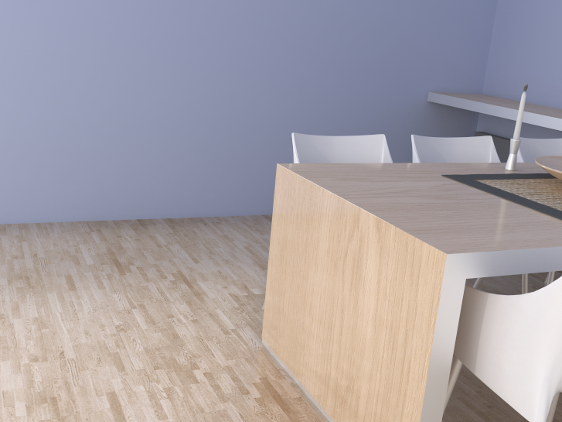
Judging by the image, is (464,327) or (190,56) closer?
(464,327)

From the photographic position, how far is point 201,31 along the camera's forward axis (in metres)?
3.98

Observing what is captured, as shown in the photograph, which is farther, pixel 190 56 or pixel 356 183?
pixel 190 56

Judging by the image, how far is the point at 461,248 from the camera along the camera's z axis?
5.55 feet

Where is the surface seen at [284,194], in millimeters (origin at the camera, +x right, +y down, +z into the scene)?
(11, -58, 2460)

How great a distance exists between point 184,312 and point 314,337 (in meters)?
0.81

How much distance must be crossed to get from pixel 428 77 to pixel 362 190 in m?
2.74

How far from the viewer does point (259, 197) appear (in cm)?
443

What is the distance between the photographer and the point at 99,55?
378 centimetres

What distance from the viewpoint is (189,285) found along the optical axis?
3196mm

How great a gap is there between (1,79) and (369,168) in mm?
2169

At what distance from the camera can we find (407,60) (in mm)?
4599

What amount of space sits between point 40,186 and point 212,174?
3.36 ft

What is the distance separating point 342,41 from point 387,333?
2.87m

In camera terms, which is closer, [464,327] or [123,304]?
[464,327]

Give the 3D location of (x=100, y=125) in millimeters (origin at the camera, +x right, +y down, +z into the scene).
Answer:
(-1031, -491, 3891)

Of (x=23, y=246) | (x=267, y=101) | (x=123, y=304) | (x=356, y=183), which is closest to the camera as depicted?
(x=356, y=183)

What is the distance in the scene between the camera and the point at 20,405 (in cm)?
212

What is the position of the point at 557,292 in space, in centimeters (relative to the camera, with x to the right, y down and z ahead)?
(61, 18, 154)

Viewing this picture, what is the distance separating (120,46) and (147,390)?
2213 mm

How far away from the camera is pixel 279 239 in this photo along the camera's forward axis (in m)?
2.51

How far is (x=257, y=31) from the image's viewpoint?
4.12 meters

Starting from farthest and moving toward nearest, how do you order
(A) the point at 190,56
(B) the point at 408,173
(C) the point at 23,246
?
1. (A) the point at 190,56
2. (C) the point at 23,246
3. (B) the point at 408,173
